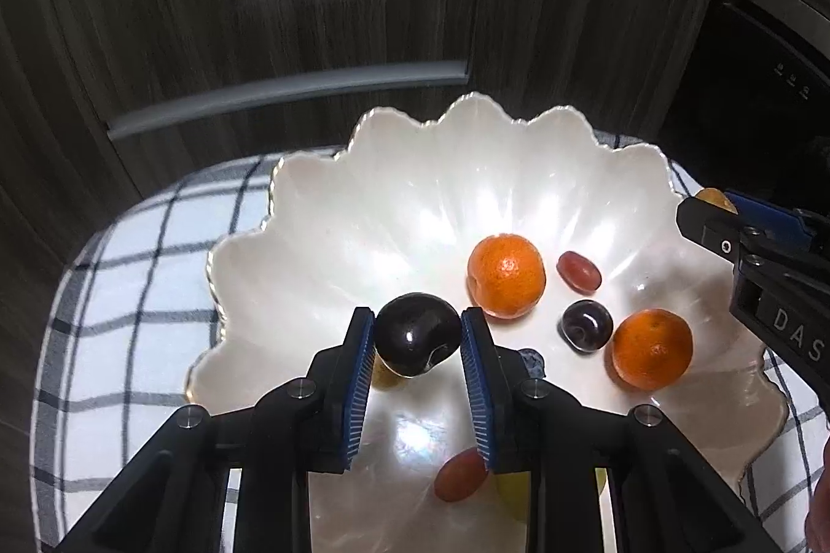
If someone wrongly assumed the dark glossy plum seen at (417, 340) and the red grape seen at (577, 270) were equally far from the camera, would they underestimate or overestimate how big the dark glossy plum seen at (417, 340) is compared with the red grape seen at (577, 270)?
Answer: Overestimate
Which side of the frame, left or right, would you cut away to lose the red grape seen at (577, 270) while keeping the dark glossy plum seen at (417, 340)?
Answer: Right
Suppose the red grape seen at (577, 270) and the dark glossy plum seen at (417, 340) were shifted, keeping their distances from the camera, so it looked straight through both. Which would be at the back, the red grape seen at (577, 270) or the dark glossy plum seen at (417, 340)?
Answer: The red grape
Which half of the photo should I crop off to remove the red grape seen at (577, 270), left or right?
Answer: Right
